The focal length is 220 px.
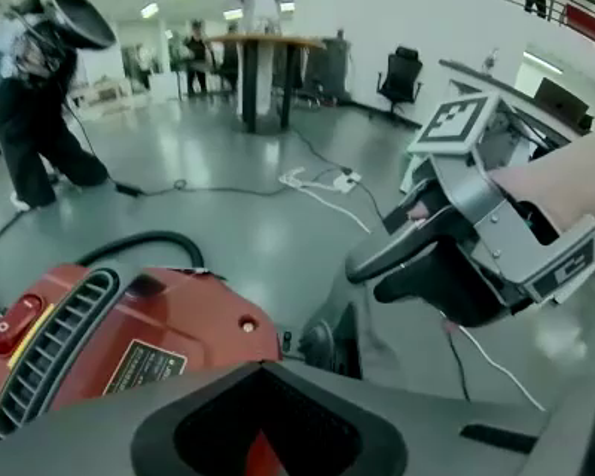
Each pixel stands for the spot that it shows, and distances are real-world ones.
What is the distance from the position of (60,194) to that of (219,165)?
38.90 inches

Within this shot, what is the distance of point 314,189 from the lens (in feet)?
4.069

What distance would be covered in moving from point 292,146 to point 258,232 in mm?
1123

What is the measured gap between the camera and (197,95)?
3639 millimetres

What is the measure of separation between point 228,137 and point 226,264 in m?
1.412

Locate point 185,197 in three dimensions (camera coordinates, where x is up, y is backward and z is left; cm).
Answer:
(20.3, -99.1, 53.0)

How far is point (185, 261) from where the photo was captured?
2.272ft

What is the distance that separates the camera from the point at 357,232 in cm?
99.9

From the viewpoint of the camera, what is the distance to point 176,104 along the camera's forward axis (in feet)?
9.525

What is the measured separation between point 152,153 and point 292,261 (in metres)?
1.328

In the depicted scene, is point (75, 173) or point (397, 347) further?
point (75, 173)

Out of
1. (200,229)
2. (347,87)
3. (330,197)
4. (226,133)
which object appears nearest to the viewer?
(200,229)

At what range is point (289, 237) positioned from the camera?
0.893m

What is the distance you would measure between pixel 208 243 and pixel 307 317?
17.40 inches

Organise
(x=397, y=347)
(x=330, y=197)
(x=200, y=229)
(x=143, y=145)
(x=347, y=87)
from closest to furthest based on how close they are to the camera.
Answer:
(x=397, y=347) → (x=200, y=229) → (x=330, y=197) → (x=143, y=145) → (x=347, y=87)

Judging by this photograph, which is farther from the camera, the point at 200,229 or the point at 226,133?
the point at 226,133

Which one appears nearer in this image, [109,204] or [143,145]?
[109,204]

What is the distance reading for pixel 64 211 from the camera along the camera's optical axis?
77.7 cm

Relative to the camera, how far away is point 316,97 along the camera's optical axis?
3.212 metres

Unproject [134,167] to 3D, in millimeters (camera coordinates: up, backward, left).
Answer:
(470, -1184, 1011)

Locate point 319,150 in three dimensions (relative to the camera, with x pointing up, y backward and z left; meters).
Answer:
(0.688, -1.759, -0.180)

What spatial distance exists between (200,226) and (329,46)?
419.0cm

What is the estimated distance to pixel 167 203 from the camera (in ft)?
3.066
